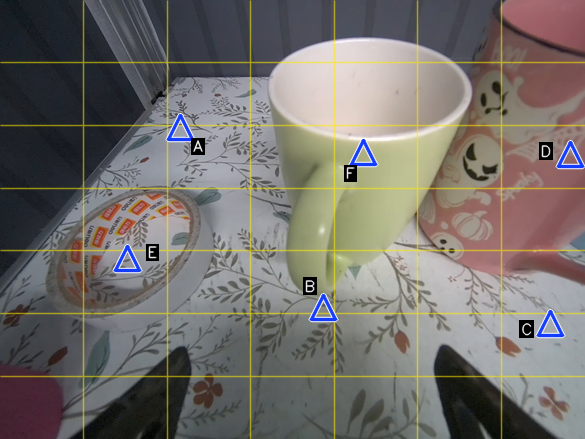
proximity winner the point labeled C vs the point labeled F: The point labeled F
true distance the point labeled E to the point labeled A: 154 mm
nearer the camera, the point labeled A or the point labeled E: The point labeled E
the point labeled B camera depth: 150 mm
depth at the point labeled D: 82 mm
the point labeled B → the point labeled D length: 129 mm
